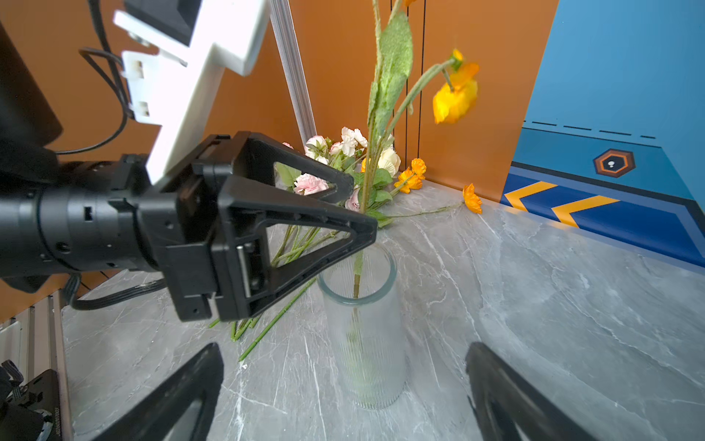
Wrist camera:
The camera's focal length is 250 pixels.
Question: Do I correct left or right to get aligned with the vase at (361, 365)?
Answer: right

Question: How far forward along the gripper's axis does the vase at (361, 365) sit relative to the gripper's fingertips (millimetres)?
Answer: 94

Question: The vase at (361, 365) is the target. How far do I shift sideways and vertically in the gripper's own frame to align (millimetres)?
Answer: 19 right and 150 down

